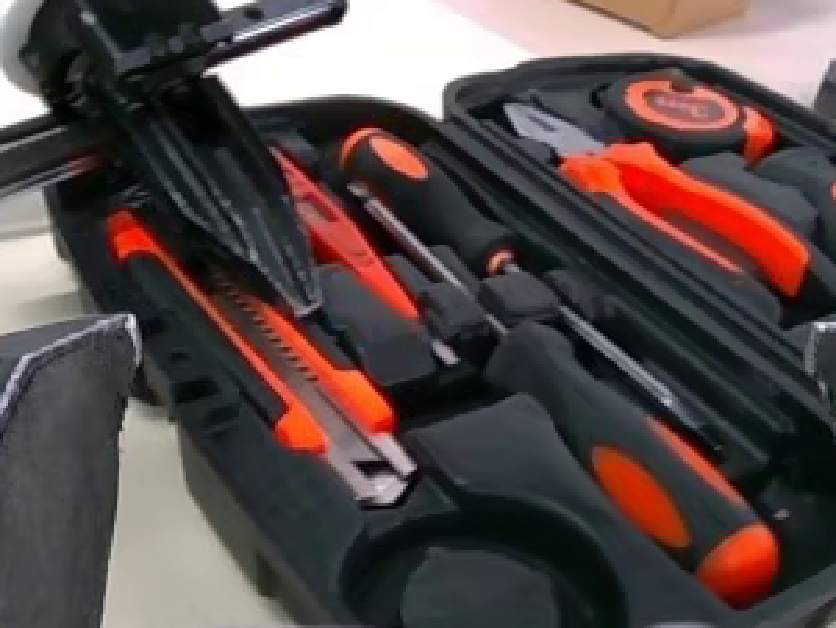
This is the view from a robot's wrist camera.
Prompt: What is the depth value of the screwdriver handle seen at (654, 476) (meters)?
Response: 0.247 m

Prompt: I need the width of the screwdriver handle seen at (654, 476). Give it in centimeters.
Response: 2.1 cm

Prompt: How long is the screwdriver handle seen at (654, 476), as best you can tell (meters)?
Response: 0.091 m

